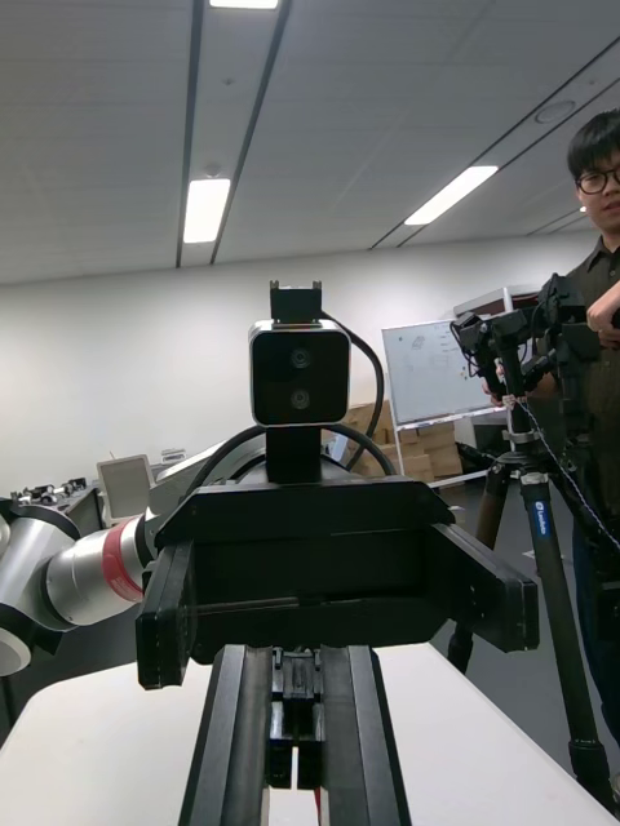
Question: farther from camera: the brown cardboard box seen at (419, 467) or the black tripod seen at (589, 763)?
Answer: brown cardboard box

